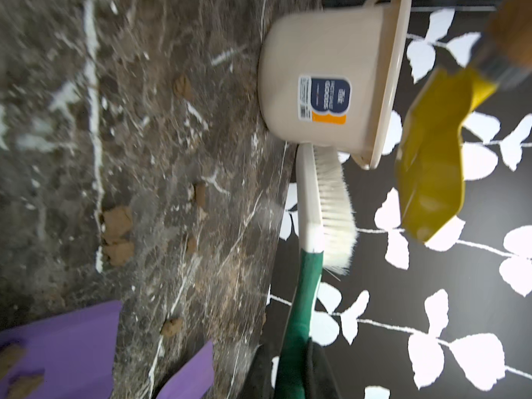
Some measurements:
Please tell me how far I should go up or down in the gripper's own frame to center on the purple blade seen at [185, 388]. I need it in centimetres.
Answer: 22.7 centimetres down
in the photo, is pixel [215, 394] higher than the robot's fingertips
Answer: no
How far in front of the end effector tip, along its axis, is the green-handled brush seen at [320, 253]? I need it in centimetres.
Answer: approx. 3.5 centimetres
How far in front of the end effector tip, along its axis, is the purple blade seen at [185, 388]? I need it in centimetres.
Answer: approx. 11.7 centimetres
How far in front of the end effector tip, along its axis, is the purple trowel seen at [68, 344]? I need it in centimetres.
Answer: approx. 4.0 centimetres
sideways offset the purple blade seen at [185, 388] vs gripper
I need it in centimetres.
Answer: 11.8 centimetres left
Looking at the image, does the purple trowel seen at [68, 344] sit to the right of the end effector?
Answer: no
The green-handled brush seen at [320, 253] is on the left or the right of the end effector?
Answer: right
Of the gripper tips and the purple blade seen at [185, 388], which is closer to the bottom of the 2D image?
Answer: the purple blade seen at [185, 388]
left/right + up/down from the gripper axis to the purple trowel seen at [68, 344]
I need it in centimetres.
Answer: 13.2 centimetres left, 5.2 centimetres down
